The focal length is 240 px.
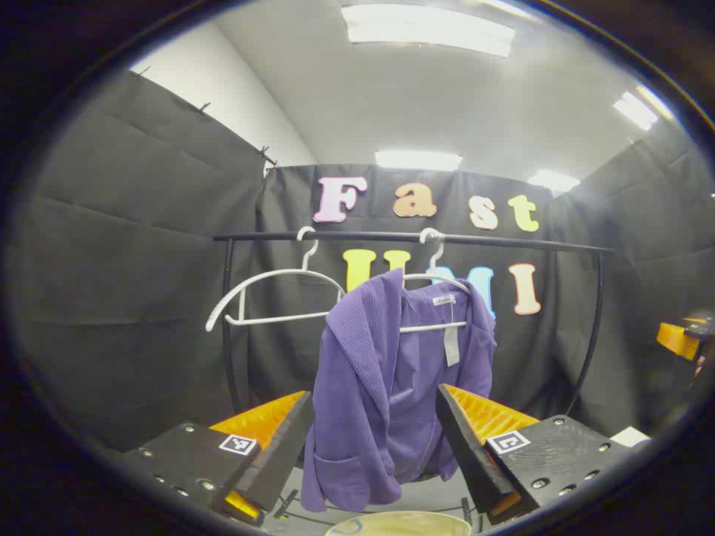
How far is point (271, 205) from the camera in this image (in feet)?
4.43

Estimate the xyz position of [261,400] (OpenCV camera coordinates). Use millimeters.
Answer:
(-549, 838, 1061)

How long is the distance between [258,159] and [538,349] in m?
2.22

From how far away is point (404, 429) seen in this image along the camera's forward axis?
383 mm

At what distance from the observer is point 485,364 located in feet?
1.34

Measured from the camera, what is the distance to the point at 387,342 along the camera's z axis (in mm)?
344

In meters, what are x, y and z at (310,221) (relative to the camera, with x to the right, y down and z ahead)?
(-0.278, -0.308, 1.342)

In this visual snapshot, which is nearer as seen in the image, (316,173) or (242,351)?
(242,351)

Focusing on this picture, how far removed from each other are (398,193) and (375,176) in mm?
209

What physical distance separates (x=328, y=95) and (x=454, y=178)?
6.599ft

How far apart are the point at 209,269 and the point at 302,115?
8.857 feet

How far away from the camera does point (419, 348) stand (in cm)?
40.2

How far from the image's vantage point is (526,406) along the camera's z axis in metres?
0.95

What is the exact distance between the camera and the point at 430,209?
4.229 ft

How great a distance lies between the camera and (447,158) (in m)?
3.00

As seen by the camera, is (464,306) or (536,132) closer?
(464,306)

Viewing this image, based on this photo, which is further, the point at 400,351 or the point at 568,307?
the point at 568,307

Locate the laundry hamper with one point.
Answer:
(398, 524)

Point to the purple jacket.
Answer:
(386, 387)
